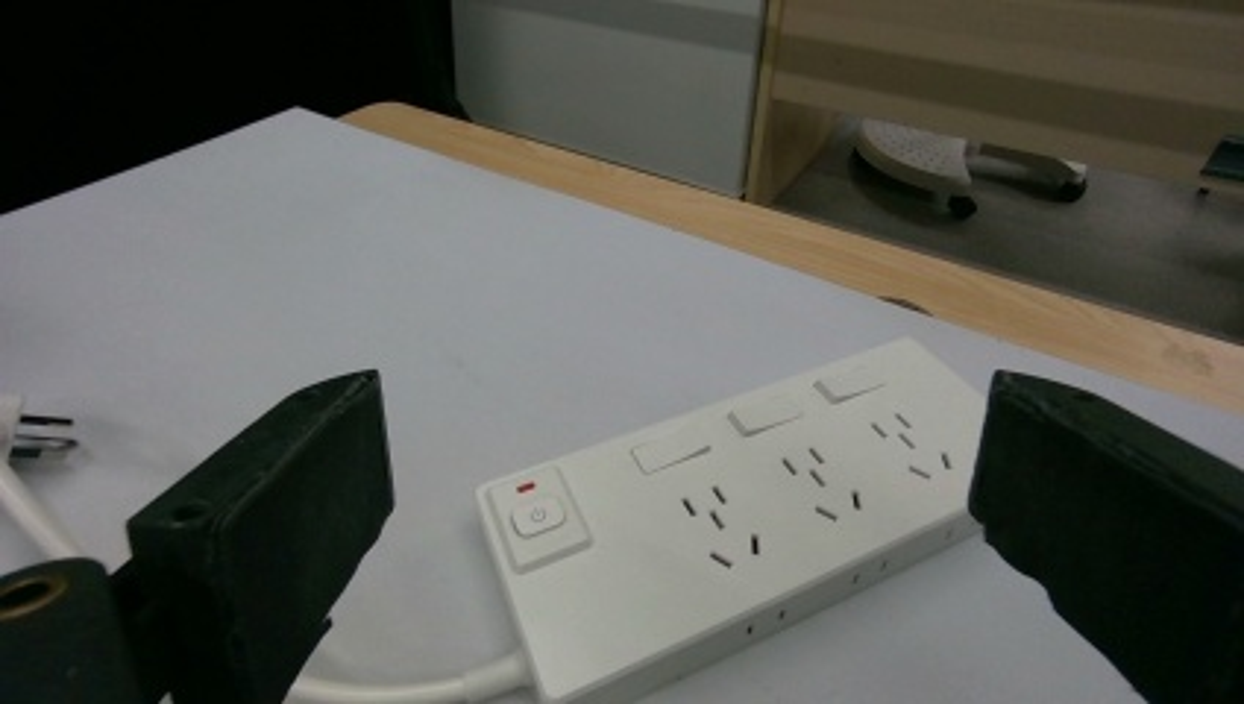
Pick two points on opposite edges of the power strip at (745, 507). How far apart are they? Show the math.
Actual size ~ 8.7 cm
Endpoints: (711, 407), (786, 623)
Size in the image = sqrt((786 - 711)**2 + (623 - 407)**2) = 229 px
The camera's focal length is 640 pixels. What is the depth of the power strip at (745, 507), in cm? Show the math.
Depth = focal length * actual size / size in the image = 640 * 8.7 / 229 = 24.3 cm
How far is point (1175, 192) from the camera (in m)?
1.790
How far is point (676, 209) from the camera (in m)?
0.486
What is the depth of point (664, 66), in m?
1.495
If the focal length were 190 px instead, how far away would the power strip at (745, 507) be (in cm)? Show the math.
Depth = focal length * actual size / size in the image = 190 * 8.7 / 229 = 7.2 cm
